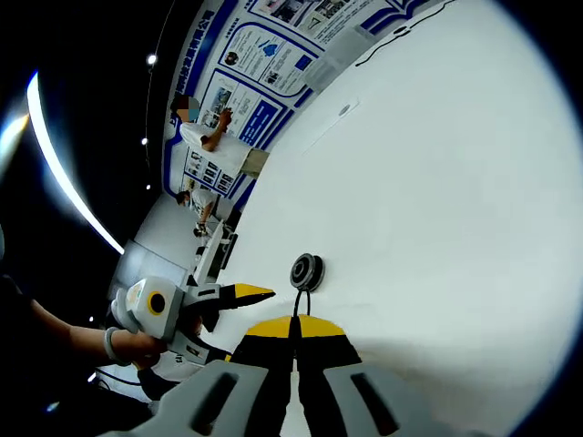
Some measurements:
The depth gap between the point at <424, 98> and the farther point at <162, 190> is 364.6 cm.
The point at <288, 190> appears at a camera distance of 45.9 cm.
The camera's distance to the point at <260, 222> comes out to 54.0 cm.
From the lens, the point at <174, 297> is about 18.8 cm away.
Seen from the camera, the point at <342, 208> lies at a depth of 23.3 cm.
